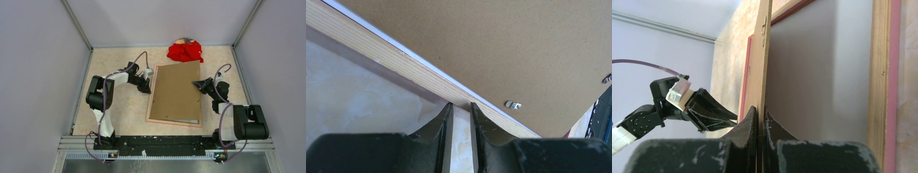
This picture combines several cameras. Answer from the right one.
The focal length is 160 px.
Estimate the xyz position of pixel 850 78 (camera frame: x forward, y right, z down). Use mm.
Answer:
(182, 100, -11)

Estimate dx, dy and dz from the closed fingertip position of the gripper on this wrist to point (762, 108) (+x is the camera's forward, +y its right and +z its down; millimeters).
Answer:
(-32, 2, -5)

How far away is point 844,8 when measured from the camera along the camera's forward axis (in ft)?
0.657

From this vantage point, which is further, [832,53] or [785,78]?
[785,78]

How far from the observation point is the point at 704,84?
34.77 inches

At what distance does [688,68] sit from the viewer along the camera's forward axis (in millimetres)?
851

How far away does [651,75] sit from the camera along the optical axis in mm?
762

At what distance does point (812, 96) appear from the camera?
8.98 inches

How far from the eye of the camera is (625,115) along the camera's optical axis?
69.4 centimetres

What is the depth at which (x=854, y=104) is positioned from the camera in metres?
0.174

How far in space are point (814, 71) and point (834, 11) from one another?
0.280 feet

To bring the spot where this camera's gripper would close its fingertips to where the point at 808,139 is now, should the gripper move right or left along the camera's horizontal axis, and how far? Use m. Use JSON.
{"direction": "right", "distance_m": 0.066}

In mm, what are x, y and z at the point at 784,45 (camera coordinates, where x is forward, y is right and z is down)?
(303, 38, -83)

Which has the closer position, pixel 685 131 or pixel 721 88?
pixel 721 88

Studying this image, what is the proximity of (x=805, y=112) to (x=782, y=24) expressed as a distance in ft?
0.623

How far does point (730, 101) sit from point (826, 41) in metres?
0.396

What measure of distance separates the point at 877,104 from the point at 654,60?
3.035ft

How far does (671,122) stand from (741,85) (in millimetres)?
544

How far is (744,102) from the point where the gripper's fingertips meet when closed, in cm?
26.2

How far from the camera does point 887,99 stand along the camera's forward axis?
0.147 meters

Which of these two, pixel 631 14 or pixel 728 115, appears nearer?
pixel 728 115

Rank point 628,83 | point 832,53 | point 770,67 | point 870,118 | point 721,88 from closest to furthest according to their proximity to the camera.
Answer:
point 870,118 < point 832,53 < point 770,67 < point 721,88 < point 628,83

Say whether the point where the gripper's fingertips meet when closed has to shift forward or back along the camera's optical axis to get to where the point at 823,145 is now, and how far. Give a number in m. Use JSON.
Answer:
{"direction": "back", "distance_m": 0.116}

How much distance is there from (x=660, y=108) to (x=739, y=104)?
0.645 feet

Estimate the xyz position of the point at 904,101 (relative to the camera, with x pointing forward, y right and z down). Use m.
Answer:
(0.136, 0.124, 0.013)

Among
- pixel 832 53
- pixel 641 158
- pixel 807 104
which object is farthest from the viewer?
pixel 807 104

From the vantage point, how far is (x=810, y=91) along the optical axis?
0.764 feet
